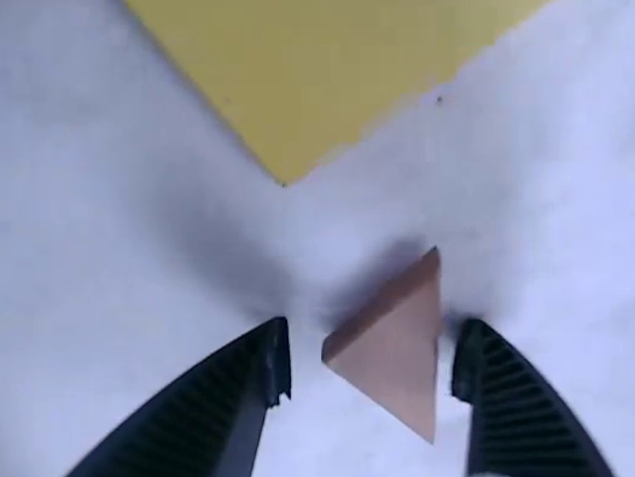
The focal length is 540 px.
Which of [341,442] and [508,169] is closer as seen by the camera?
[508,169]

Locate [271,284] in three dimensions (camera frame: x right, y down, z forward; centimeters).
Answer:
(-1.0, 1.0, 11.5)

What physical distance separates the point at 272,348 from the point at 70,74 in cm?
6.3

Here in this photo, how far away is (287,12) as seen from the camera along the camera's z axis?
0.286 ft

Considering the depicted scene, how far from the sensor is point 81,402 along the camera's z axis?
0.136 metres

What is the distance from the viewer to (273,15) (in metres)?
0.087

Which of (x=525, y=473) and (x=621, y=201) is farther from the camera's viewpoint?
(x=621, y=201)

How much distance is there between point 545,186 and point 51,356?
116mm

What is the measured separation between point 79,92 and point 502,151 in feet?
0.251

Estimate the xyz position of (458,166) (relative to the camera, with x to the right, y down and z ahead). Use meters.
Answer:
(0.026, -0.013, 0.100)

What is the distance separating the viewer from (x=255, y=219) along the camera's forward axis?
10.8cm

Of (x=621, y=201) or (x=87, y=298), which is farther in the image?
(x=87, y=298)

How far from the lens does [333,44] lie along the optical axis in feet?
0.291

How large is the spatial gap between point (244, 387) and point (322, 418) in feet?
0.122

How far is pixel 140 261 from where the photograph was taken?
0.115m

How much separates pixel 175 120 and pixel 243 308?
0.139ft

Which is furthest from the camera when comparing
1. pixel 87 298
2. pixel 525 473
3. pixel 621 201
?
pixel 87 298

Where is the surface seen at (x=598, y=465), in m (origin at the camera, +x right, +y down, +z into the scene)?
(0.042, 0.034, 0.081)

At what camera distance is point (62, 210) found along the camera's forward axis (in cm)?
11.1

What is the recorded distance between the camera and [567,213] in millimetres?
102

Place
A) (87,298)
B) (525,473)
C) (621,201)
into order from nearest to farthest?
(525,473) < (621,201) < (87,298)

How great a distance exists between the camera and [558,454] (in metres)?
0.084

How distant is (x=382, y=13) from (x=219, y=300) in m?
0.066
